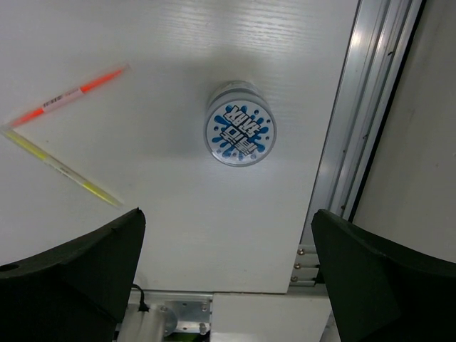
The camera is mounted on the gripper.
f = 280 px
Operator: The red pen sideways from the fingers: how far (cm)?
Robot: Left by 15.8 cm.
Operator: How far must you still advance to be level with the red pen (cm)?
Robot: Around 17.1 cm.
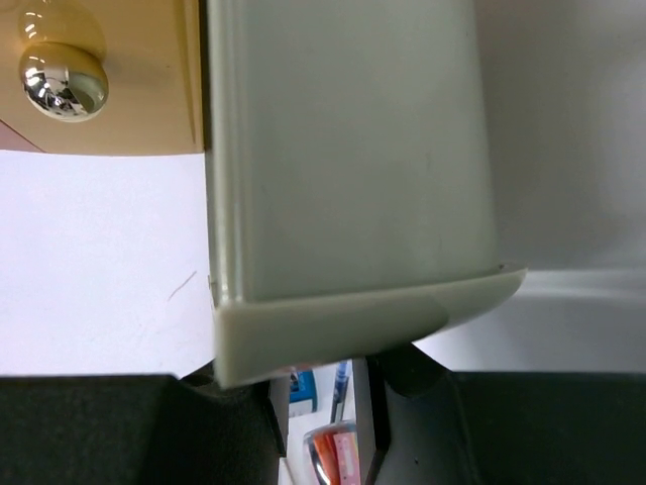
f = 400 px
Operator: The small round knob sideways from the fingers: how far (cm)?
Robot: Left by 7.7 cm.
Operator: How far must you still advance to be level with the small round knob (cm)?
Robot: Around 3.5 cm.
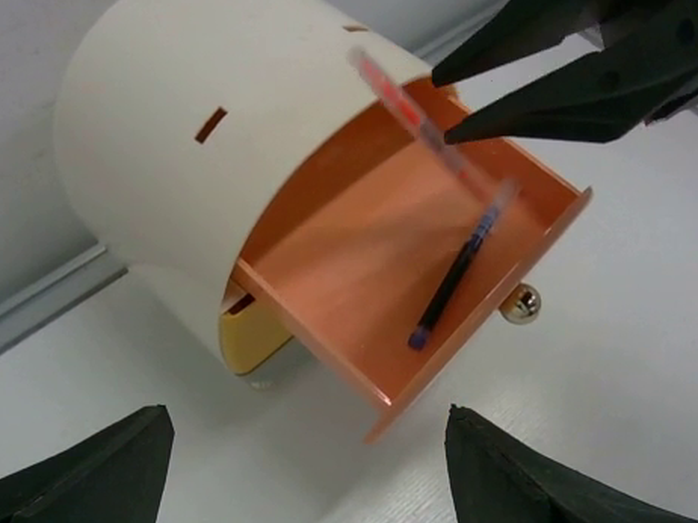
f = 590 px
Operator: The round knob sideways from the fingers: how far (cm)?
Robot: Right by 11.3 cm.
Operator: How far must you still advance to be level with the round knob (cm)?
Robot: Around 14.0 cm.
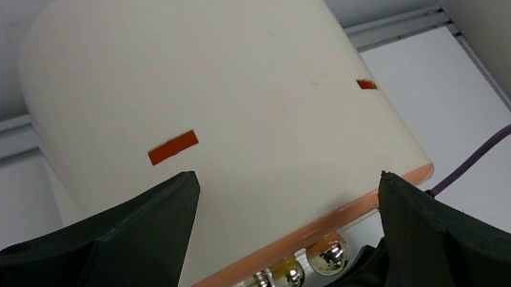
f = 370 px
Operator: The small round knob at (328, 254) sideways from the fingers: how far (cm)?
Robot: Right by 2.1 cm.
